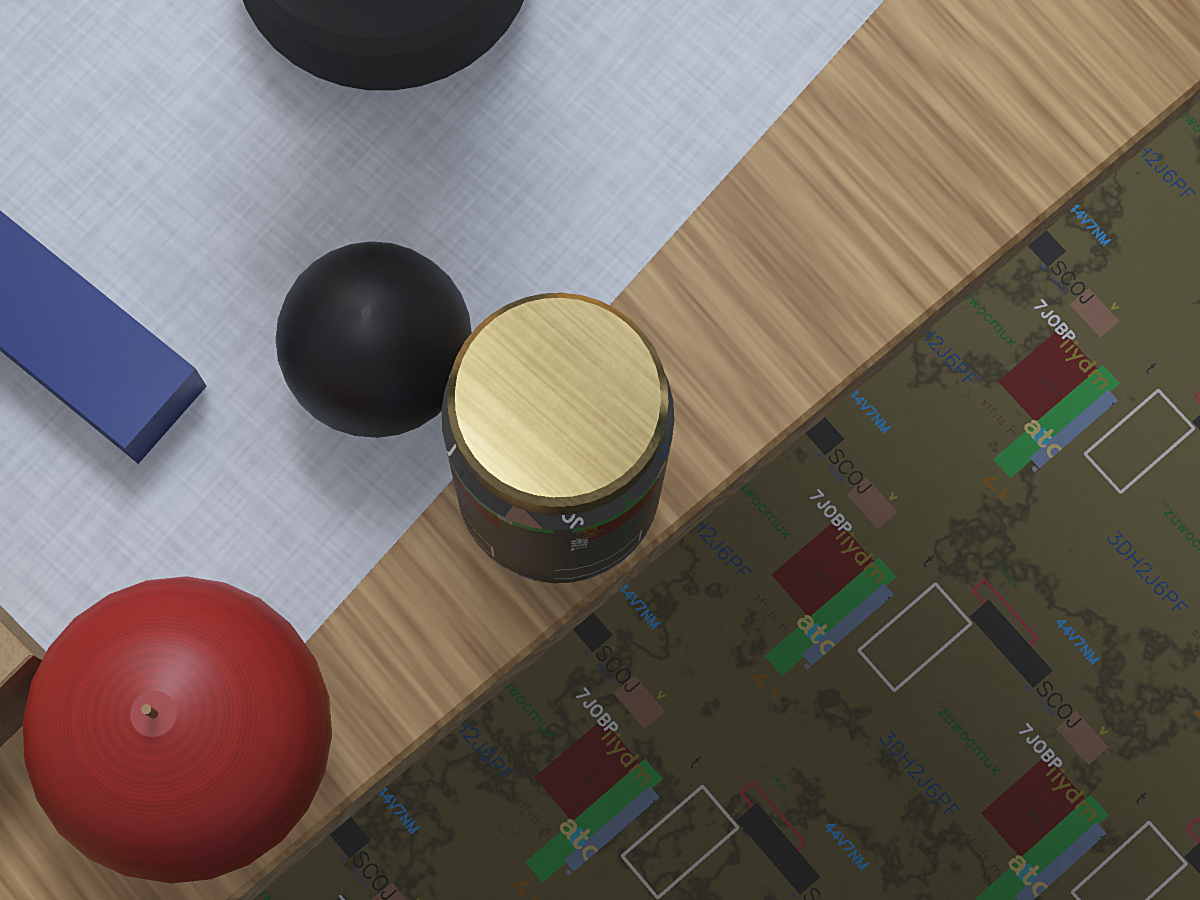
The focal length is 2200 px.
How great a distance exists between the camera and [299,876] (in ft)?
4.812

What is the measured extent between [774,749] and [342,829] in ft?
0.972

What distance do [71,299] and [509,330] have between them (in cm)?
16.1

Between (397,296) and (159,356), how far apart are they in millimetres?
80

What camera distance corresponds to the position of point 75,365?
2.103 feet

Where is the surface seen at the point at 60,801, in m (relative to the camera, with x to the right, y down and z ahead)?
(-0.140, 0.091, 0.572)

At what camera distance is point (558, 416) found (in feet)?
1.804

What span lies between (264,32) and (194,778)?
0.793 feet

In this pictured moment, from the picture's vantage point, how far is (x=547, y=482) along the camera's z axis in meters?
0.546

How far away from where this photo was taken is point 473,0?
2.145ft

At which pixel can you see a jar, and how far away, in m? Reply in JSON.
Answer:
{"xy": [558, 436], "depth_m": 0.549}

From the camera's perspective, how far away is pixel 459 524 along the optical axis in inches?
25.74

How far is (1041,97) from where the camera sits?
687mm

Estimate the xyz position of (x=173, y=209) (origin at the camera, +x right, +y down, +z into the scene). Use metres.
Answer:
(-0.131, -0.074, 0.674)

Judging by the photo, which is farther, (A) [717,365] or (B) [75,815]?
(A) [717,365]

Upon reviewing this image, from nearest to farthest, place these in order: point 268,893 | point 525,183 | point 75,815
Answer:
point 75,815
point 525,183
point 268,893

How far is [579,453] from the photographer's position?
54.8 centimetres

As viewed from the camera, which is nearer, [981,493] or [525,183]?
[525,183]
